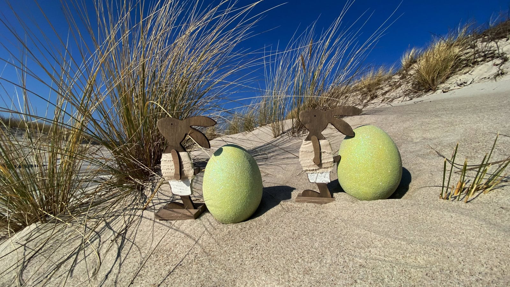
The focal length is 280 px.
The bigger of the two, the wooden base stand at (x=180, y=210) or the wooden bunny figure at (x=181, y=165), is the wooden bunny figure.
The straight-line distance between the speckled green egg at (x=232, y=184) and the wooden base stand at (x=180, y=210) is 12.3 centimeters.
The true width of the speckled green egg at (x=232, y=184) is 9.7 centimeters.
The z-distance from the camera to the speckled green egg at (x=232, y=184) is 46.7 centimeters.
